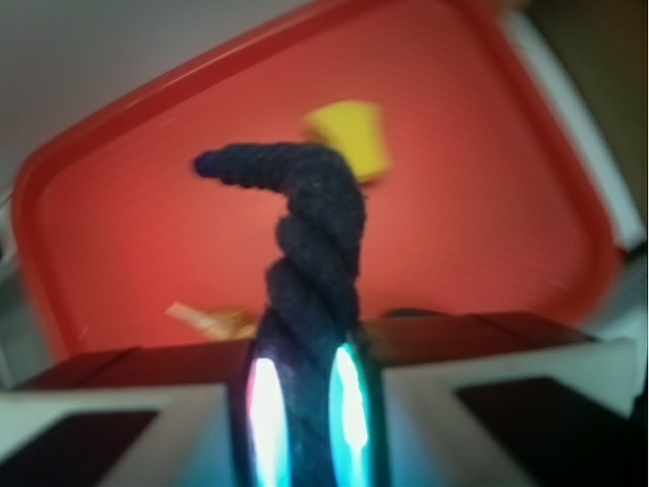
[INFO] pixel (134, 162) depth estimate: 0.243 m
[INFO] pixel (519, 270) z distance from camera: 0.231 m
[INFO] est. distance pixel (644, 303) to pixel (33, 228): 0.474 m
